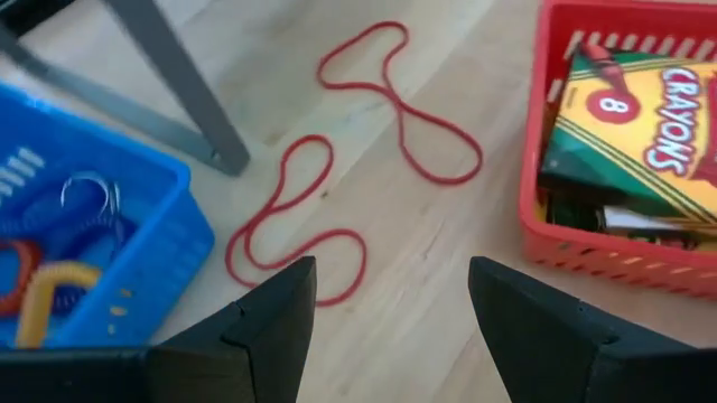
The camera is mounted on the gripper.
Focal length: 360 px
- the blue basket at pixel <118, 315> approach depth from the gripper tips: 0.018 m.
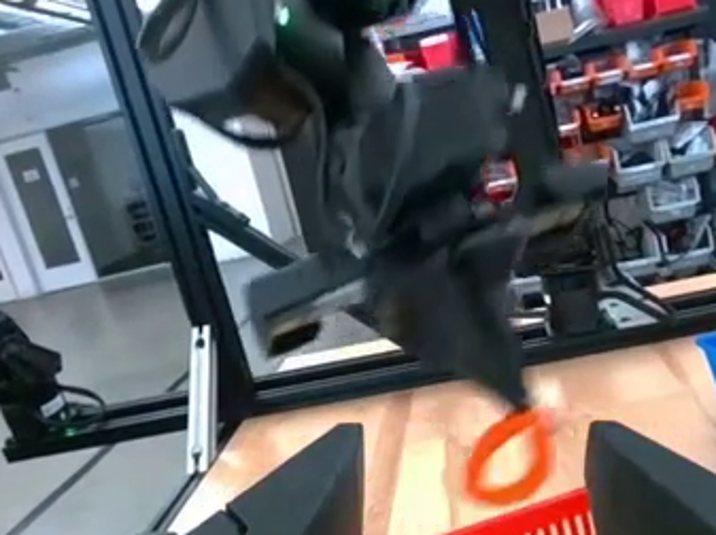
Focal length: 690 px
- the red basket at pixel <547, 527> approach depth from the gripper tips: 0.198 m.
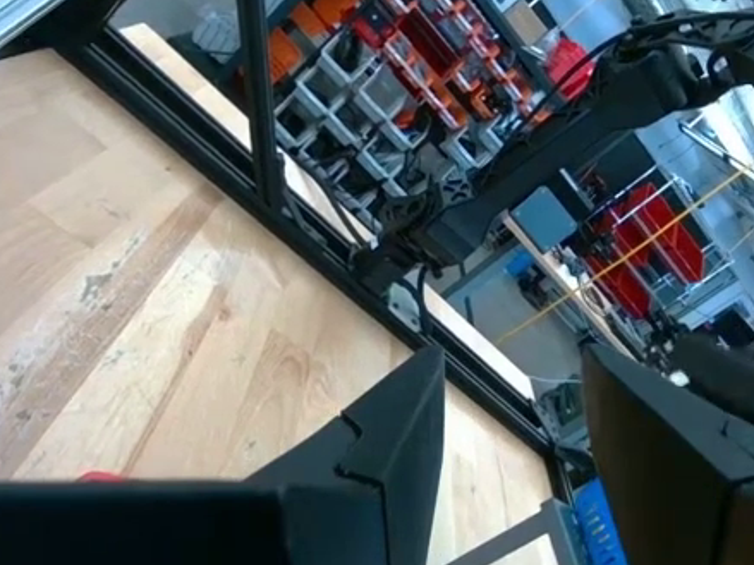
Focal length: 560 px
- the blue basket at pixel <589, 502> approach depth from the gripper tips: 0.206 m.
